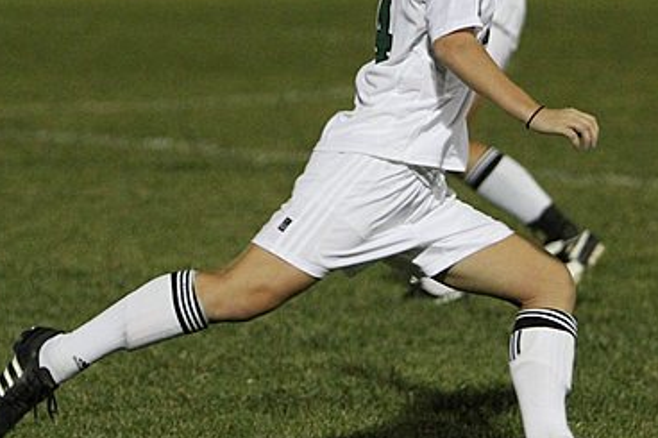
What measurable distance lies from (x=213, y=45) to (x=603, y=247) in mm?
21200

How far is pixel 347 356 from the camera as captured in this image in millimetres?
12582

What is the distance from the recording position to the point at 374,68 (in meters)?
9.79

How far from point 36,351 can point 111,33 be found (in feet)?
98.8

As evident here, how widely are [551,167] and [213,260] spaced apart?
5.39 m

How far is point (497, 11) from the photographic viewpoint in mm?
15774

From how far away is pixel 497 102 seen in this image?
909cm

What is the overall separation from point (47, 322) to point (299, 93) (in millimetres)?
15089

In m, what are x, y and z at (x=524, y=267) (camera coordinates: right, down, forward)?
(0.49, 0.12, 9.73)

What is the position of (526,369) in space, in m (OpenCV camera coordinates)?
(0.49, 0.37, 9.63)

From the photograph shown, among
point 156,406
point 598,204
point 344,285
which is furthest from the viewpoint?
point 598,204

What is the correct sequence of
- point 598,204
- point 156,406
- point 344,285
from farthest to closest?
point 598,204 → point 344,285 → point 156,406

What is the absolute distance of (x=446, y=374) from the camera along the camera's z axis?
12.2 meters

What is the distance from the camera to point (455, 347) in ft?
42.3

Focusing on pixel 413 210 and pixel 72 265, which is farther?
pixel 72 265

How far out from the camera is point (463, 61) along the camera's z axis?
917cm

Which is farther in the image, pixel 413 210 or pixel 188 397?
pixel 188 397

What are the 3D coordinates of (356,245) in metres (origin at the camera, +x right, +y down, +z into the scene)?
(0.07, 0.07, 9.49)

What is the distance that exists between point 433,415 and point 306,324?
240 cm

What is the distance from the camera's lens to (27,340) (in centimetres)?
971

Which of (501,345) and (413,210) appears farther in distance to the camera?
(501,345)

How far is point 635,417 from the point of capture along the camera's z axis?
1102cm

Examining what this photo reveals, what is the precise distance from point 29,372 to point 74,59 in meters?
24.2
